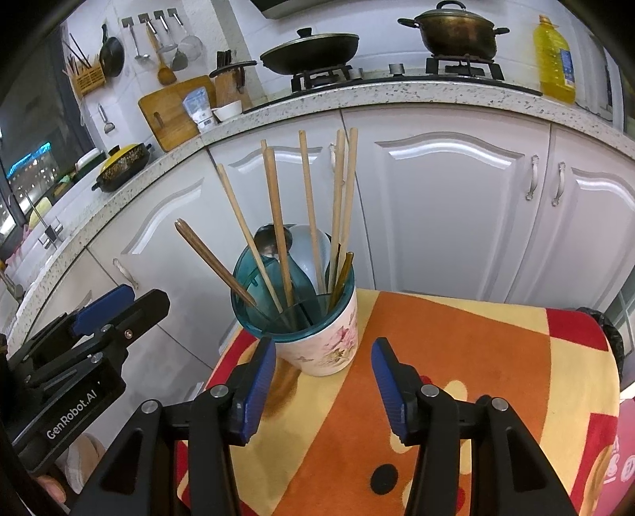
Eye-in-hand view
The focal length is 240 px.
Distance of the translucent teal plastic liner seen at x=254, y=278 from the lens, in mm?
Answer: 263 mm.
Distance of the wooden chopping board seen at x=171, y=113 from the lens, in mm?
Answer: 663 mm.
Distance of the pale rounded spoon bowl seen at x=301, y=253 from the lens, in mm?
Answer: 262 mm.
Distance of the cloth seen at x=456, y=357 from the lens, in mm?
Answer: 249 mm.
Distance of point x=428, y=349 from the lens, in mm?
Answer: 268 mm.
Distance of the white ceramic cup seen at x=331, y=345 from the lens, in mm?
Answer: 221 mm.
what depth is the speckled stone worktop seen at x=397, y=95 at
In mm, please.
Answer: 333 mm.
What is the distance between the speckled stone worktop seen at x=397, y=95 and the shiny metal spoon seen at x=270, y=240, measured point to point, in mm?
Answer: 364 mm.
